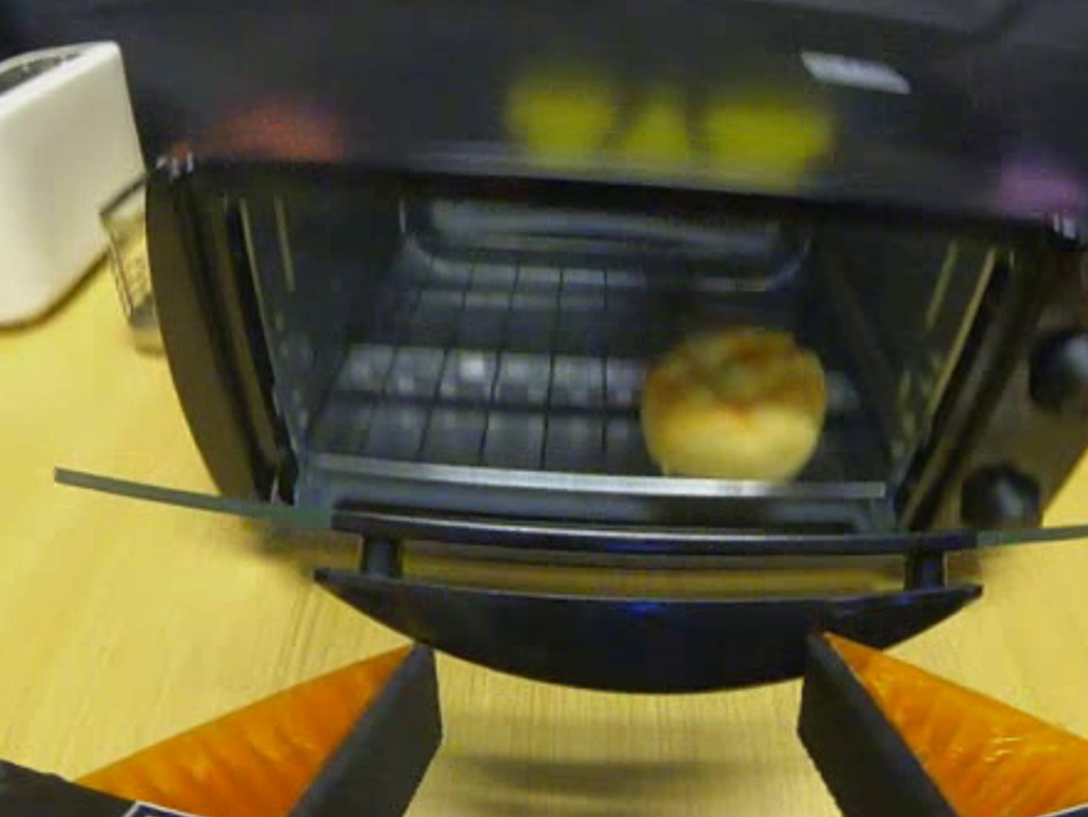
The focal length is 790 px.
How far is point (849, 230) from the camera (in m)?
0.208
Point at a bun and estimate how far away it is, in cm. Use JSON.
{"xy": [729, 401], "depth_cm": 26.5}
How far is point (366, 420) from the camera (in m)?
0.299
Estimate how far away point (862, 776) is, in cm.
10.5
